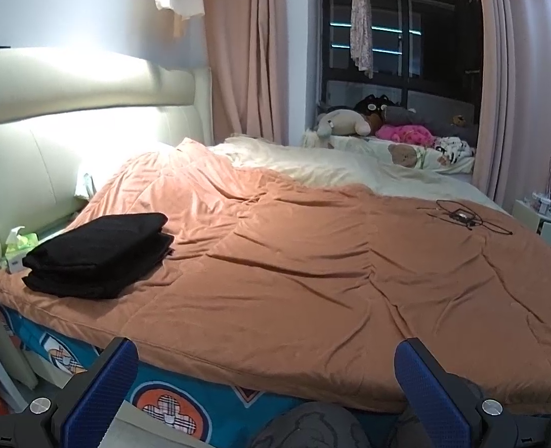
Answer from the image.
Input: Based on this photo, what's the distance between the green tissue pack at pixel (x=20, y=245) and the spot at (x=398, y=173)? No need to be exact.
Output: 65 in
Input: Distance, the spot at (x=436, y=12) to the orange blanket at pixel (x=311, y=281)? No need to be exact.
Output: 111 in
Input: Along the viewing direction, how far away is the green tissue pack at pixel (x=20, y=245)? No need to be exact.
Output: 21 in
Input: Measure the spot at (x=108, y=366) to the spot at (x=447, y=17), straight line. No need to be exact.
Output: 122 in
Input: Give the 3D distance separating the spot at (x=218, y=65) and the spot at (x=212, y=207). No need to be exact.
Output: 53 in
